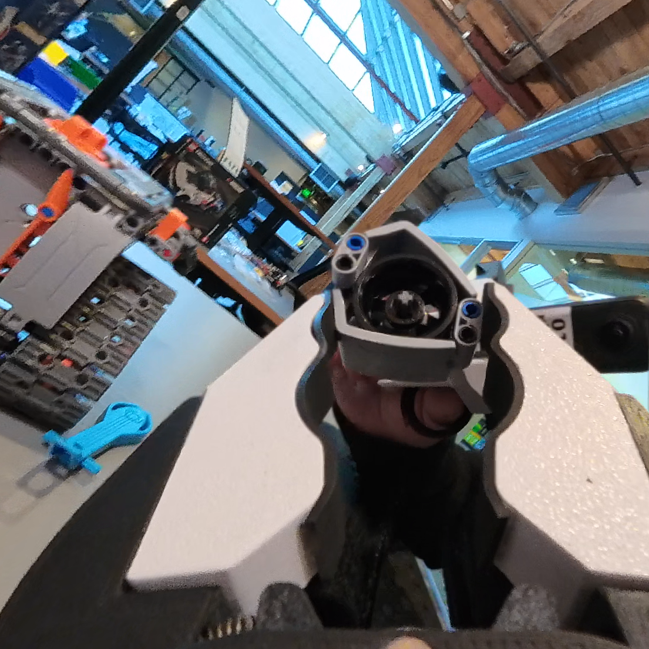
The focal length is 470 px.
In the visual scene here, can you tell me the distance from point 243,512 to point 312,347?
4.4 centimetres

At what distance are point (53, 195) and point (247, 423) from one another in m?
0.176

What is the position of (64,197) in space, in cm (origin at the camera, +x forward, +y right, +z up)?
(22.5, -10.3, 5.2)

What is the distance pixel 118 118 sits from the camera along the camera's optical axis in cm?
549.5

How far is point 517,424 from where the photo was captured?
0.259 ft

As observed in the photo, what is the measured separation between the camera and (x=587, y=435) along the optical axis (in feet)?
0.244

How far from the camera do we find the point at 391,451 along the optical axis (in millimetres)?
323

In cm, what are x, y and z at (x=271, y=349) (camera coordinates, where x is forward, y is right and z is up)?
(10.9, -1.0, -0.6)

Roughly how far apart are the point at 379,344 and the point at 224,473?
0.065 meters

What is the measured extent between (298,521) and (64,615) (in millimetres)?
29

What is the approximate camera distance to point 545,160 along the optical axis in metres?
4.145

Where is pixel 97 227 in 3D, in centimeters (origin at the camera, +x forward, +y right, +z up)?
(22.8, -9.3, 4.1)

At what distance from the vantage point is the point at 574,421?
0.078 meters

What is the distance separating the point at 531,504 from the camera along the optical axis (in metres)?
0.065

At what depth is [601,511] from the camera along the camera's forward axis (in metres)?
0.062

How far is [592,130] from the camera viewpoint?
2694 mm
